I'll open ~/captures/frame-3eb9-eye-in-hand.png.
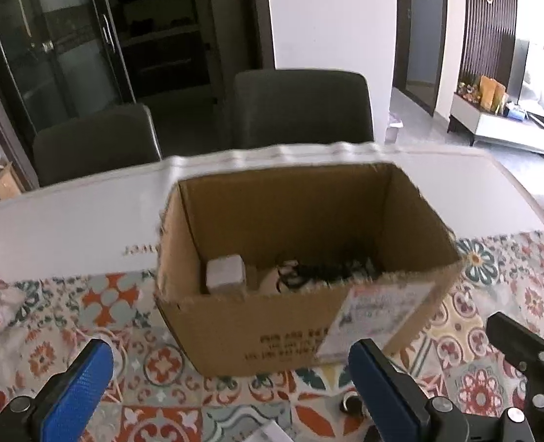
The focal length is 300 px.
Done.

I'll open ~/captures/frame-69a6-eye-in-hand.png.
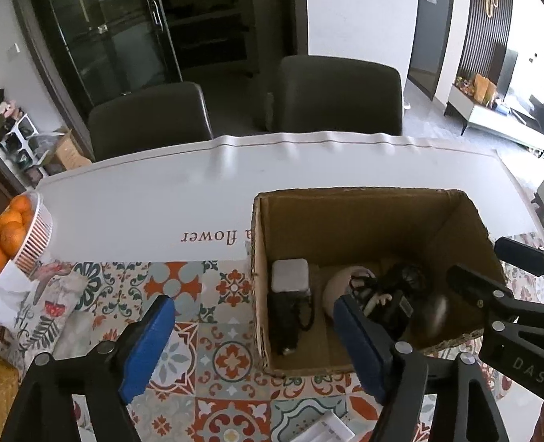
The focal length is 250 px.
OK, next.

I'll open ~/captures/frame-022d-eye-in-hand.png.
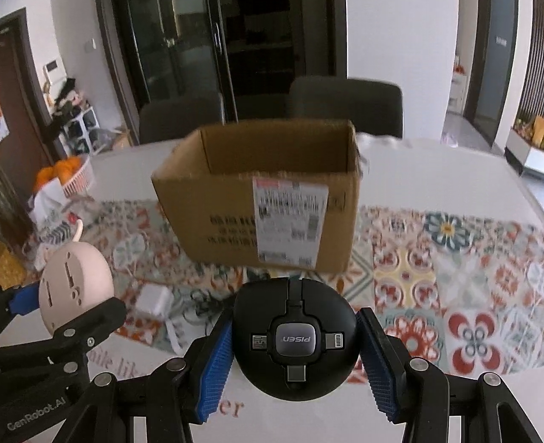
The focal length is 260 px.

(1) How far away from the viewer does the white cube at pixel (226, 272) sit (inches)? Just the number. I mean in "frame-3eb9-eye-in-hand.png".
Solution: 13.6
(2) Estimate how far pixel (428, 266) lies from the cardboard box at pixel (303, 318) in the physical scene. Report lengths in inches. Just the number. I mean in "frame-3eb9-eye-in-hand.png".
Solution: 5.4
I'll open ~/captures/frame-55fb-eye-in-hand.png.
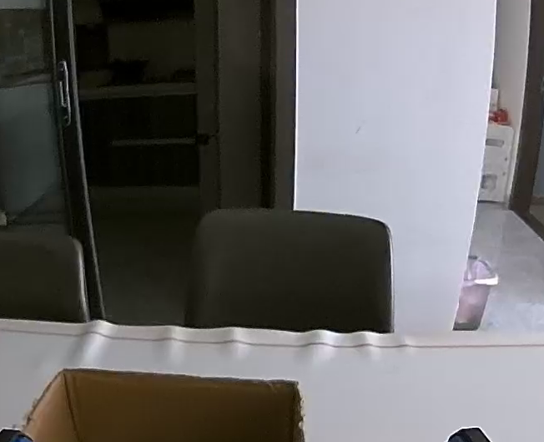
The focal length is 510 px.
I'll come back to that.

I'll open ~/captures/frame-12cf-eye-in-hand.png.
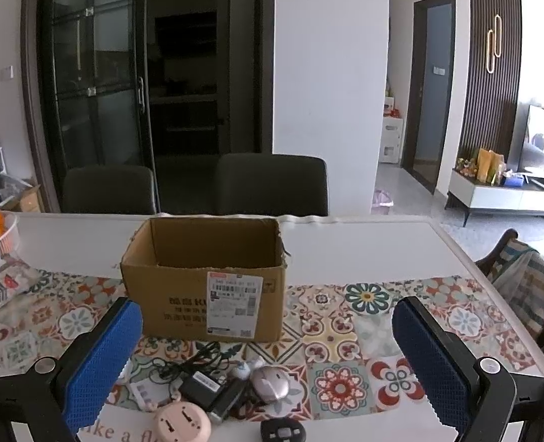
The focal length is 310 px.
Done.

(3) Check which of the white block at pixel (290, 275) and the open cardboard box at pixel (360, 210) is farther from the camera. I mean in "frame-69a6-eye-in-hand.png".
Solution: white block
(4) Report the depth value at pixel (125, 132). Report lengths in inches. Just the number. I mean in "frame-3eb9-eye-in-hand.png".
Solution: 24.4
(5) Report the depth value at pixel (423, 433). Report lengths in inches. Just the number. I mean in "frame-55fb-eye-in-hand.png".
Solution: 23.1
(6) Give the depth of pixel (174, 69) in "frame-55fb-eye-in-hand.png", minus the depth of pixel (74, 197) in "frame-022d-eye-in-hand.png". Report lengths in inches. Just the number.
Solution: 112.0
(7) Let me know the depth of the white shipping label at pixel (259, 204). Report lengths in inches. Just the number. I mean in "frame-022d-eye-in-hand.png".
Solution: 10.5
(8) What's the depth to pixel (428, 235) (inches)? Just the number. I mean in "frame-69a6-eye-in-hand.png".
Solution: 10.9
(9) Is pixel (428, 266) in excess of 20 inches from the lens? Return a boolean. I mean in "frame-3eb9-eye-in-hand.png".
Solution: False
